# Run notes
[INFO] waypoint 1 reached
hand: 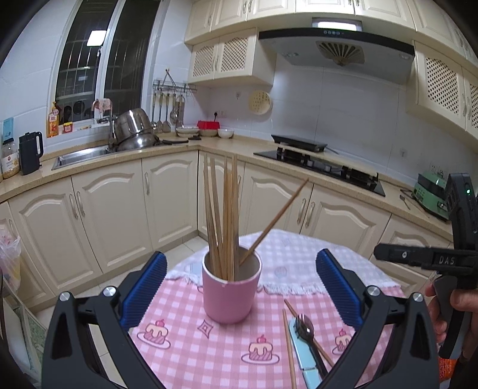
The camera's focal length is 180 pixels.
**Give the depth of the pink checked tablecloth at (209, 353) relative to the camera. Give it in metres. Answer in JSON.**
{"answer_m": 0.191}

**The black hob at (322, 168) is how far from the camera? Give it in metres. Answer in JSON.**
{"answer_m": 0.897}

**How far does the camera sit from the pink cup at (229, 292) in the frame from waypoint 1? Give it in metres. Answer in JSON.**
{"answer_m": 0.205}

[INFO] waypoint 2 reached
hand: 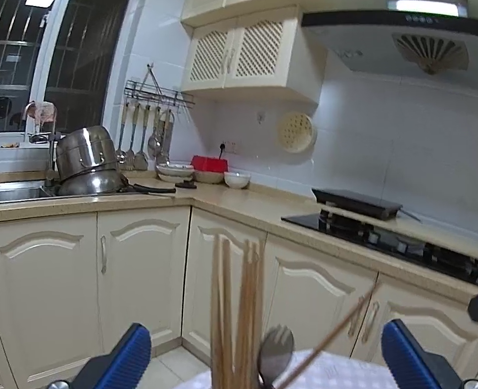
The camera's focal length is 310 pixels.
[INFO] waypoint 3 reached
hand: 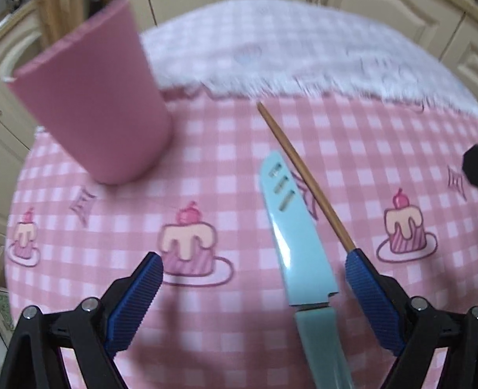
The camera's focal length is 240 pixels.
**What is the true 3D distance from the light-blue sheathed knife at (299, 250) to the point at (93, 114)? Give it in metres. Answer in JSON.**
{"answer_m": 0.133}

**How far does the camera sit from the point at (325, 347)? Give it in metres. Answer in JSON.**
{"answer_m": 0.107}

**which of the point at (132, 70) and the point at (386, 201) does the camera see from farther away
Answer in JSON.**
{"answer": "point at (386, 201)"}

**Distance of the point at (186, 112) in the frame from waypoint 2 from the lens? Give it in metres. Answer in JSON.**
{"answer_m": 1.843}

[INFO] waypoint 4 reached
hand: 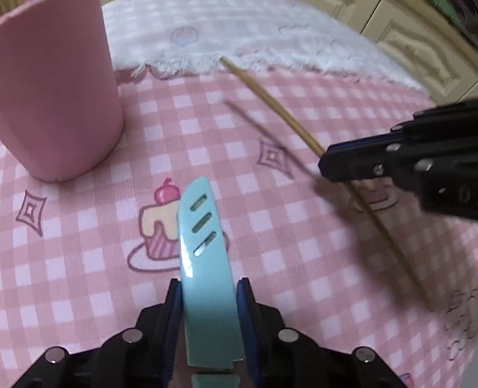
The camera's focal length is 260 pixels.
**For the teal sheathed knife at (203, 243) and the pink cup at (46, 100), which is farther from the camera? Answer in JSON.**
{"answer": "teal sheathed knife"}

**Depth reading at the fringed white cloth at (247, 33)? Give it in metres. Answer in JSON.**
{"answer_m": 0.224}

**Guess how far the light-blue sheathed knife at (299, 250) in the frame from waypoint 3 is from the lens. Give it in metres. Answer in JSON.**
{"answer_m": 0.131}

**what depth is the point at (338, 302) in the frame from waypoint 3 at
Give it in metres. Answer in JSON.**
{"answer_m": 0.122}

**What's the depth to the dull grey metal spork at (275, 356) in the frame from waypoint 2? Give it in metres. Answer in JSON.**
{"answer_m": 0.236}

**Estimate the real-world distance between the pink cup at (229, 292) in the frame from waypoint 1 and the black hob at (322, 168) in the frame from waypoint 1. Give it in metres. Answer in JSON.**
{"answer_m": 0.872}

